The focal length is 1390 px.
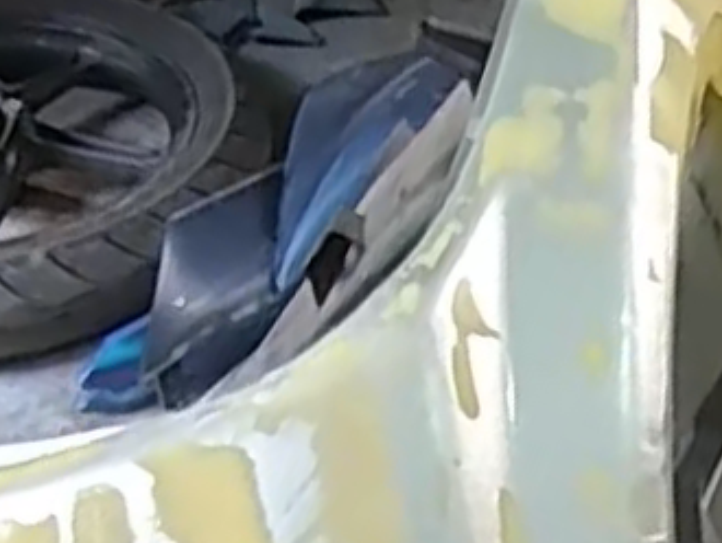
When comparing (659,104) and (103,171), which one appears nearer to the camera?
(659,104)

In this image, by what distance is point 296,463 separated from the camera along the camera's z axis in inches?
12.64

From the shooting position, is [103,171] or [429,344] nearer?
[429,344]

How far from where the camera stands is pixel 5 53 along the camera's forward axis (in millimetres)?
1276

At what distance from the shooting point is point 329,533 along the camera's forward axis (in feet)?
1.033

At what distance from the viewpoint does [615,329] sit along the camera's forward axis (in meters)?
0.337

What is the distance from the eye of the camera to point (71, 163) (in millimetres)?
1211

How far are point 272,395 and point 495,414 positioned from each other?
5.3cm

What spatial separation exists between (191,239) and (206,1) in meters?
0.621

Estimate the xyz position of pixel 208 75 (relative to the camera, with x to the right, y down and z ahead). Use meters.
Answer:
(-0.131, -0.169, 1.206)

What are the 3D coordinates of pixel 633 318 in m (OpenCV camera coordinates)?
(0.066, 0.011, 0.337)

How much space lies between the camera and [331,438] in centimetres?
32.1

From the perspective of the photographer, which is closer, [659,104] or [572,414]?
[572,414]

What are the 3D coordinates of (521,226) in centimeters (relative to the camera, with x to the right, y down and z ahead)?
(4.0, -1.1, 34.3)

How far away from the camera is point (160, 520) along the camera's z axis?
12.71 inches

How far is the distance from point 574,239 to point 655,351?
3.4 centimetres

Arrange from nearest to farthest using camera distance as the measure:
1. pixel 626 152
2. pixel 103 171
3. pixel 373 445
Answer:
pixel 373 445 → pixel 626 152 → pixel 103 171

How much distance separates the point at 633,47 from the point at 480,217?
0.219ft

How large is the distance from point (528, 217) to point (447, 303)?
0.032 metres

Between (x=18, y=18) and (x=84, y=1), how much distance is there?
0.065m

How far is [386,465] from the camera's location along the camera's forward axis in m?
0.318

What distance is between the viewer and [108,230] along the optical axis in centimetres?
100.6

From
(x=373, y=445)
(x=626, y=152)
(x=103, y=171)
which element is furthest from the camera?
(x=103, y=171)
